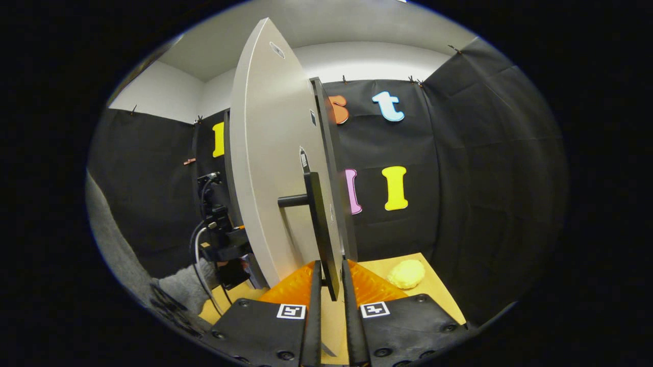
farther target (the black handle at pixel x=319, y=224, the table at pixel x=438, y=290): The table
distance from camera to the point at x=360, y=204: 40.1 inches
distance the black handle at pixel x=319, y=224 to the table at pixel x=438, y=290: 27.3 inches
depth at the point at x=223, y=82: 41.9 inches
distance from camera to the point at x=348, y=305: 2.6 inches
